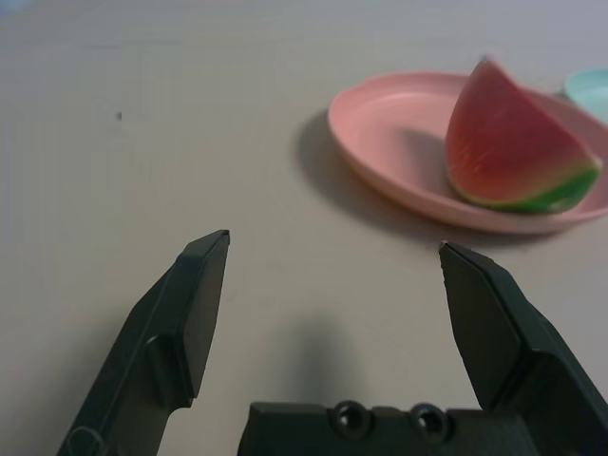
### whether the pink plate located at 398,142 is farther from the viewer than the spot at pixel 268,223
yes

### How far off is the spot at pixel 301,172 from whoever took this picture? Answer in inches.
about 9.4 inches

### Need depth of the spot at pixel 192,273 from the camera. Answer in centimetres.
about 9.5 centimetres

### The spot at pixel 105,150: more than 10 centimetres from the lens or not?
yes

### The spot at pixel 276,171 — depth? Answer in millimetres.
about 239 millimetres

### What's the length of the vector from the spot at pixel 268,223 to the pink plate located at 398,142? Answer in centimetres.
about 11.3 centimetres

